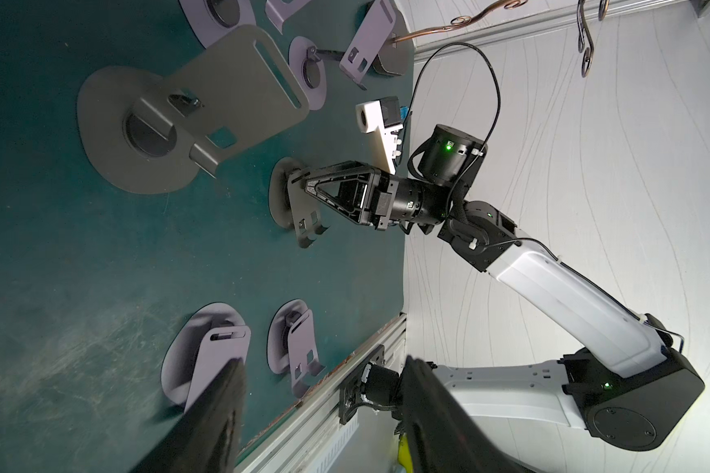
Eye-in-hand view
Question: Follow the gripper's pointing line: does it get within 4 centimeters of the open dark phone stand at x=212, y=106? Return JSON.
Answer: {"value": false}

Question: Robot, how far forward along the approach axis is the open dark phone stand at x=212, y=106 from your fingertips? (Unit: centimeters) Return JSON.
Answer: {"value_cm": 10.6}

